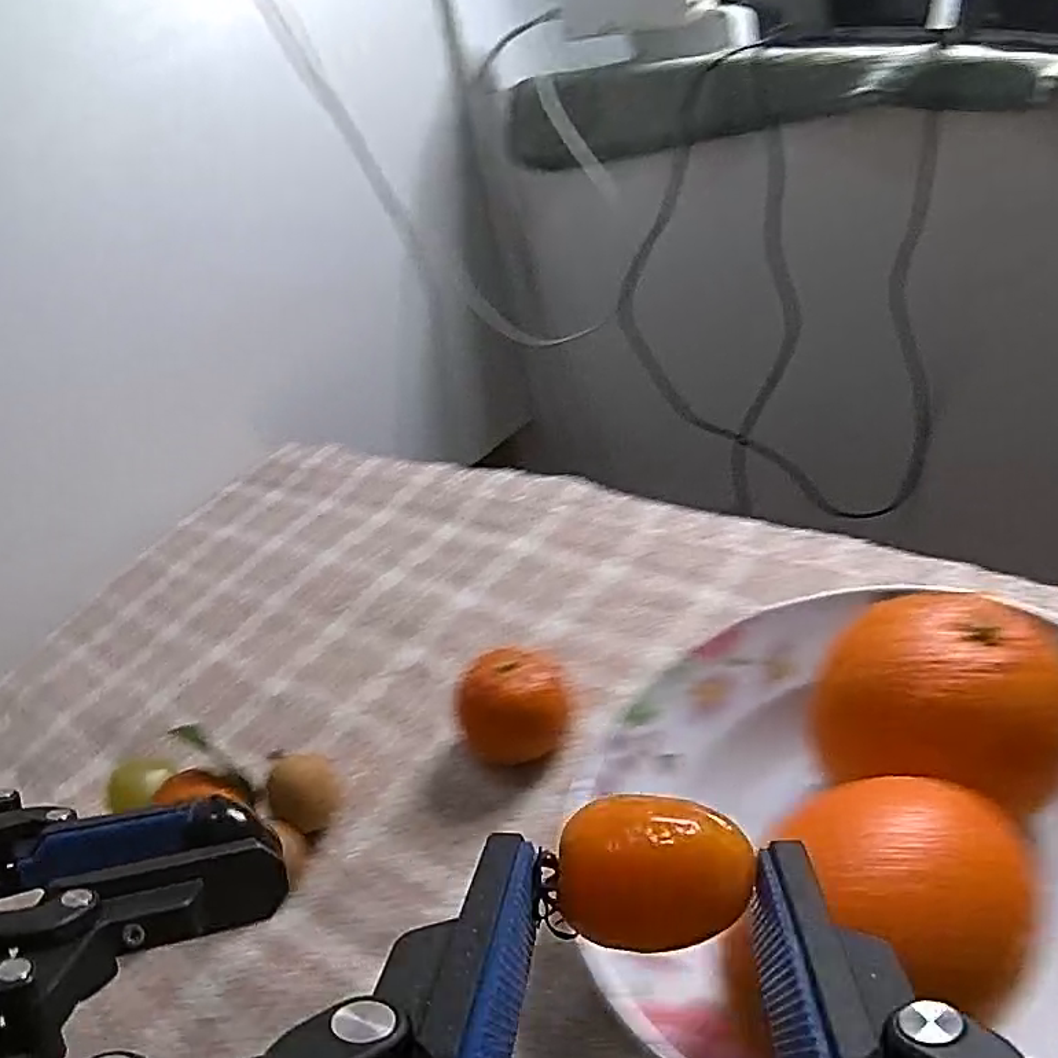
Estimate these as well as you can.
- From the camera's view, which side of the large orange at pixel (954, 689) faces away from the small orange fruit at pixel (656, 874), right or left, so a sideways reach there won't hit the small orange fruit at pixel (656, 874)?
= right
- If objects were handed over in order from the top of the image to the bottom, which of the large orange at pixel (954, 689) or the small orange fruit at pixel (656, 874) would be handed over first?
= the large orange
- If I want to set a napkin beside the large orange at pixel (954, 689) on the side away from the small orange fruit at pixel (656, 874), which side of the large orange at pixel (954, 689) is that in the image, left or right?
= right
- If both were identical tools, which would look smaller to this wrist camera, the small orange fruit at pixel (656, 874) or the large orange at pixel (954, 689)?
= the large orange
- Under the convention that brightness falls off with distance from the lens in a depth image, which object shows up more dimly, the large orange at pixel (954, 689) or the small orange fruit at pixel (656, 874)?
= the large orange
